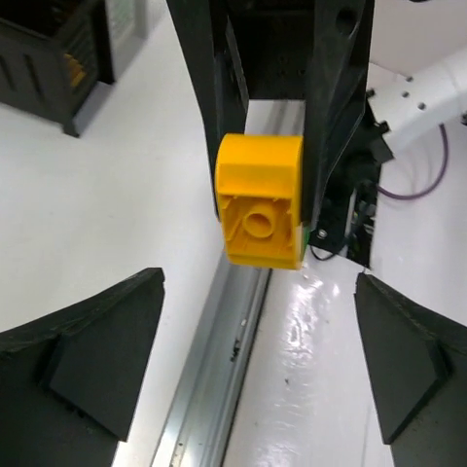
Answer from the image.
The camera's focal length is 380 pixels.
Question: left or right for the black slatted bin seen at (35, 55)
Reply in plain English.
Answer: In this image, the black slatted bin sits on the gripper's left.

Question: What's the approach distance from the fingertips to the black slatted bin? Give it in cm. Reply in plain English.
Answer: The forward offset of the black slatted bin from the gripper's fingertips along the tool axis is 28.8 cm.

